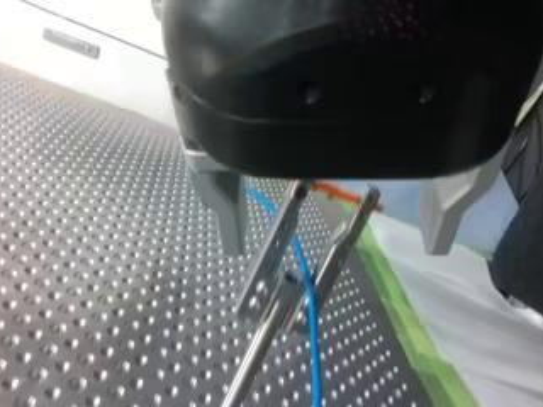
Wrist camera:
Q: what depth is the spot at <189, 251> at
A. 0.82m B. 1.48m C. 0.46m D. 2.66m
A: C
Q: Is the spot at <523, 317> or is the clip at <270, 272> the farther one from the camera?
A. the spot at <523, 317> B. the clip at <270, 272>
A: A
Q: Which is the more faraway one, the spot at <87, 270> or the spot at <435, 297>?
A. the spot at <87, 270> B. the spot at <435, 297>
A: B
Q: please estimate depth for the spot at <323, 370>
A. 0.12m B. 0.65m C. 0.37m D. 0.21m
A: C
